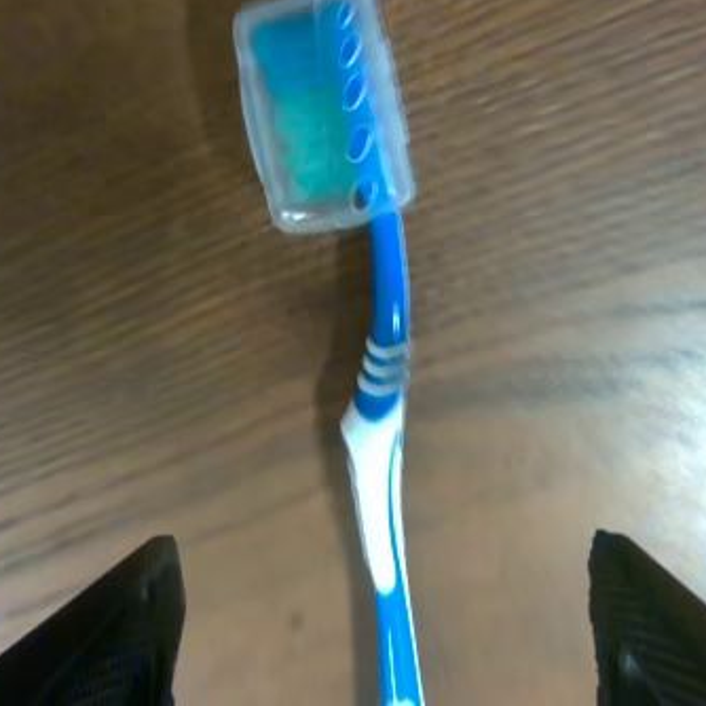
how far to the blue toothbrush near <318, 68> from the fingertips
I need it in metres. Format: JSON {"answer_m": 0.075}
